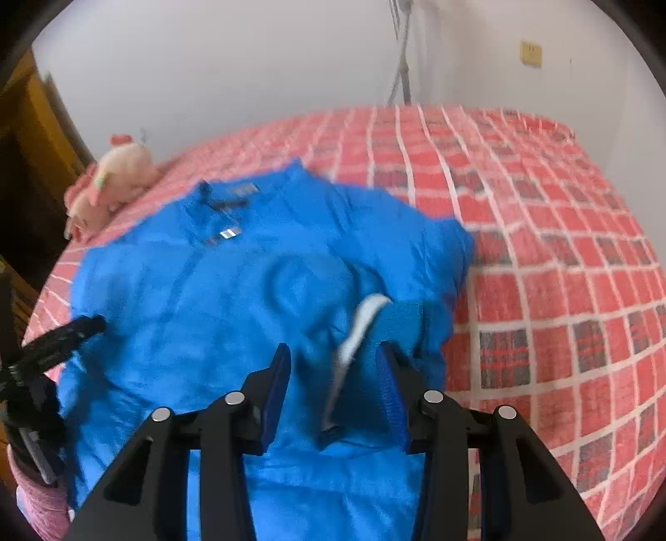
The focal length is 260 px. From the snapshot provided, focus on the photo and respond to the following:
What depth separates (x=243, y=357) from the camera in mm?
139

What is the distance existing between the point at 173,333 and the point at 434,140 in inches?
15.83

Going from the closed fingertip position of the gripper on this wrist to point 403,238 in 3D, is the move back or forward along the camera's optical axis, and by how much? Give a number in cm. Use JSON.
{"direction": "forward", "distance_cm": 4.2}

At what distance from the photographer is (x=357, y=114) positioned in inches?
17.17

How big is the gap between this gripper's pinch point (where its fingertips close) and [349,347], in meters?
0.008

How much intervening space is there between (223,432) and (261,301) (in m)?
0.102

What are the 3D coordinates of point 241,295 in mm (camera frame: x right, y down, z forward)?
(-60, 8, 161)

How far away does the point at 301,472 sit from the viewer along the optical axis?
0.116m

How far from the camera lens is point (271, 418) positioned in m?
0.075

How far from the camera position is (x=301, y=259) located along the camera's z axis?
170 mm

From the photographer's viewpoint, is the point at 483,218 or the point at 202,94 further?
the point at 202,94

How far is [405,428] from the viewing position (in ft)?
0.221

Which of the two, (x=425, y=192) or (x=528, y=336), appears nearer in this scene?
(x=528, y=336)

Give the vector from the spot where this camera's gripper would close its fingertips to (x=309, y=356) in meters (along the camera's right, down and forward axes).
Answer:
(-0.013, 0.001, 0.000)

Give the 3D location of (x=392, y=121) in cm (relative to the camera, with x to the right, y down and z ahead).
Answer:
(10.7, -29.0, 38.5)

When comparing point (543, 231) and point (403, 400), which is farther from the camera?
point (543, 231)

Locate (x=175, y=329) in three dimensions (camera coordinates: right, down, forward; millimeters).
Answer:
(-116, 34, 160)

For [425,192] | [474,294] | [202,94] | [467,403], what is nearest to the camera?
[467,403]

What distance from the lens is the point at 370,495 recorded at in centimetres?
10.3

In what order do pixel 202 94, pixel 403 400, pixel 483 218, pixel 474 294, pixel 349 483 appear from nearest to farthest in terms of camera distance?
1. pixel 403 400
2. pixel 349 483
3. pixel 474 294
4. pixel 483 218
5. pixel 202 94

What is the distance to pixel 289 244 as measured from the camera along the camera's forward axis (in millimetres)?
228

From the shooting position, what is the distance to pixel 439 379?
131 mm

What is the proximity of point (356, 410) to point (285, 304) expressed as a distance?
74 millimetres

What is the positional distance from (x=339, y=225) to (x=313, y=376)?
5.54 inches

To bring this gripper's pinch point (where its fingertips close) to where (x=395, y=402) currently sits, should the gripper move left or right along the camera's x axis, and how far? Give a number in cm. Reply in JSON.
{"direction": "right", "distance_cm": 2.1}

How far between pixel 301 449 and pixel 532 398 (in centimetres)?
15.7

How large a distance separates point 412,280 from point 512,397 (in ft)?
0.362
